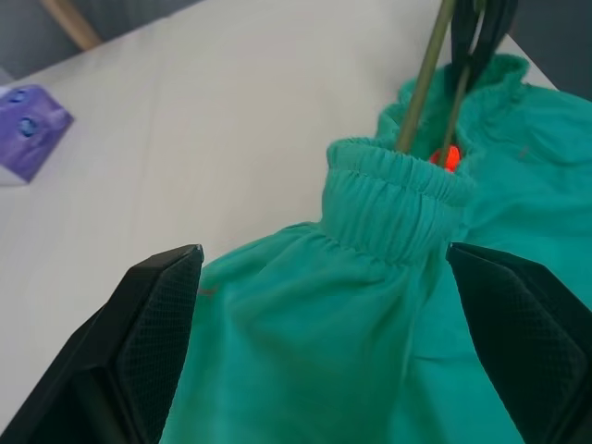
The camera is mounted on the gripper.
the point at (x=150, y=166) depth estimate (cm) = 39
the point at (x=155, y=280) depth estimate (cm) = 7
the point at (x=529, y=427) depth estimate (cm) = 7
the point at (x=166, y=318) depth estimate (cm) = 8
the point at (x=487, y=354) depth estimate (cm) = 8
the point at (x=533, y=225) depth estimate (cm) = 21
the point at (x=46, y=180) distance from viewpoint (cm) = 46
